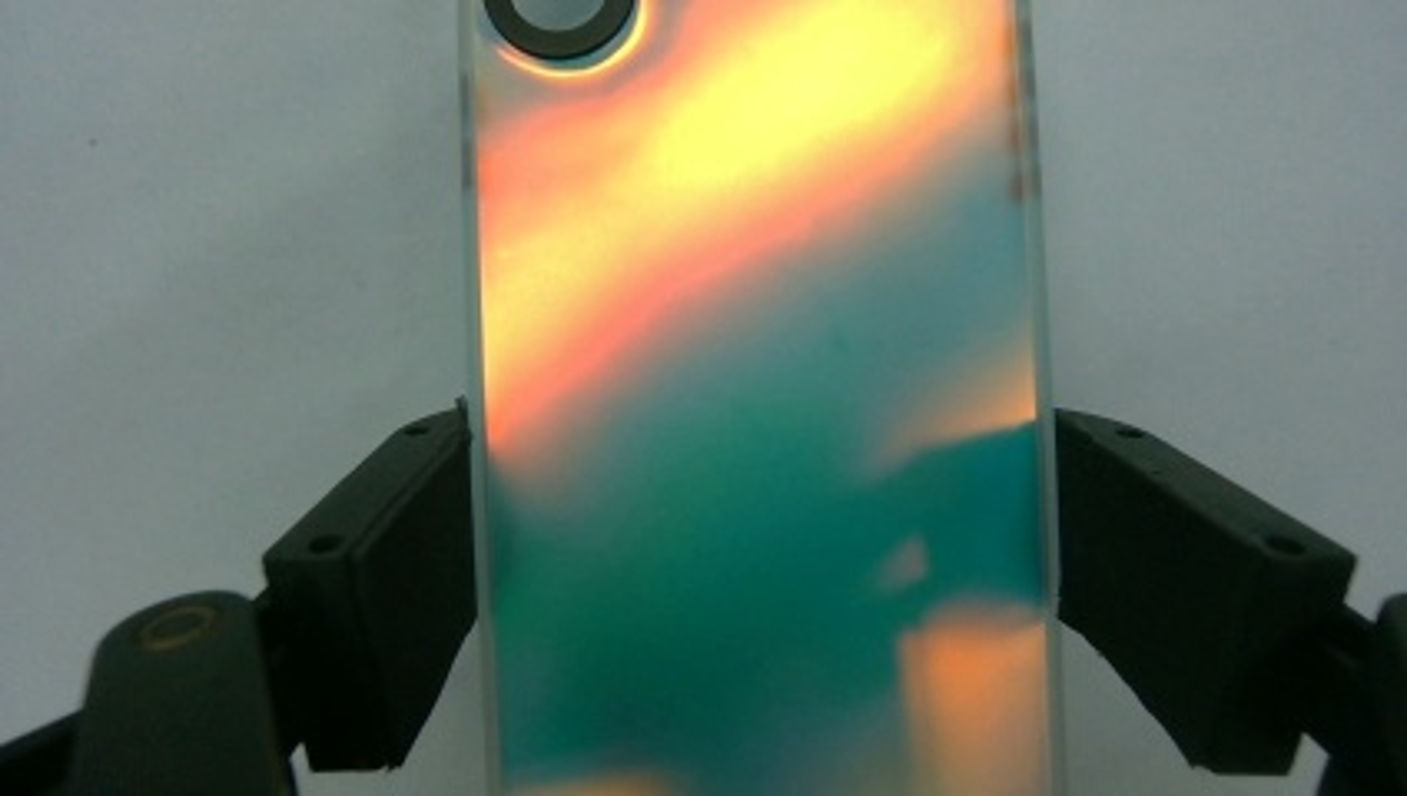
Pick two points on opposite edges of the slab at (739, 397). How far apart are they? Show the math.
Actual span ≈ 6.4 cm
Endpoints: (482, 403), (1042, 392)
Span in the image = √((1042 − 482)² + (403 − 392)²) = 560 px
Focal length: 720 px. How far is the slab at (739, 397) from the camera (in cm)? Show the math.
Distance = focal length × actual span ÷ span in the image = 720 × 6.4 ÷ 560 = 8.2 cm
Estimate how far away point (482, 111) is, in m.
0.081
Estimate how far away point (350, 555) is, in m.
0.062
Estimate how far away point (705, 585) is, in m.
0.079
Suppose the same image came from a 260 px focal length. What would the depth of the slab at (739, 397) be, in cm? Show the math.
Distance = focal length × actual span ÷ span in the image = 260 × 6.4 ÷ 560 = 3.0 cm
